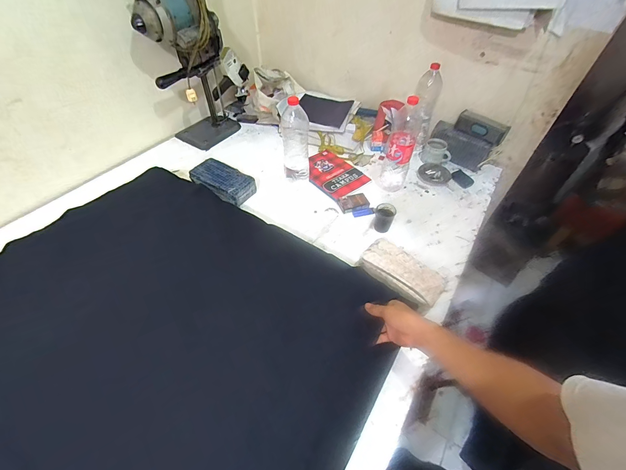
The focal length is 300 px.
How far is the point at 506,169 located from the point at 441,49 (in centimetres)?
54.6

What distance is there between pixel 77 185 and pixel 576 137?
260.5 centimetres

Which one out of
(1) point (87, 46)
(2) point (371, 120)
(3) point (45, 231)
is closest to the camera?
(3) point (45, 231)

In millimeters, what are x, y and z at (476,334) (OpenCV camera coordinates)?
(815, 498, 1478)

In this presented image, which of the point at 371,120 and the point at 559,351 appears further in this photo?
the point at 371,120

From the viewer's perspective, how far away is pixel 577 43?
2.800ft

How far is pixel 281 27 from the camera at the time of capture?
4.437 feet

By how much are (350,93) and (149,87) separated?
83.2 centimetres

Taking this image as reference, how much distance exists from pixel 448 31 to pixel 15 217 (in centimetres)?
155.4

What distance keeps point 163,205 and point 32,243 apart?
322 millimetres

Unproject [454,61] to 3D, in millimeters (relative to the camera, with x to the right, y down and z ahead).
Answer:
(501, -614, 1047)

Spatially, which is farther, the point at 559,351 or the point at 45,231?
the point at 559,351

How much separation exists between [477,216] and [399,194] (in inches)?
10.69

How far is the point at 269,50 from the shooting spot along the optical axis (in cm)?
145.2

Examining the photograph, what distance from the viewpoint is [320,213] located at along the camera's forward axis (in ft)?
3.309

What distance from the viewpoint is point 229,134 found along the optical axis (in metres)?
1.320

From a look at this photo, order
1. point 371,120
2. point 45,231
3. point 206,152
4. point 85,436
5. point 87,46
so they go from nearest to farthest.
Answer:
point 85,436 → point 45,231 → point 87,46 → point 206,152 → point 371,120

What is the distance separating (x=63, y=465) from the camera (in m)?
0.464

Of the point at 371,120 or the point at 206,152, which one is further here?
the point at 371,120

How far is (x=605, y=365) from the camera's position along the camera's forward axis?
2.729ft

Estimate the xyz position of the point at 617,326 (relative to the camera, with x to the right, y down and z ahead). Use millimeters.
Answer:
(772, 232, 751)

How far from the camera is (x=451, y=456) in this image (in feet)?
4.086

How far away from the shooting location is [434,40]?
3.447 ft
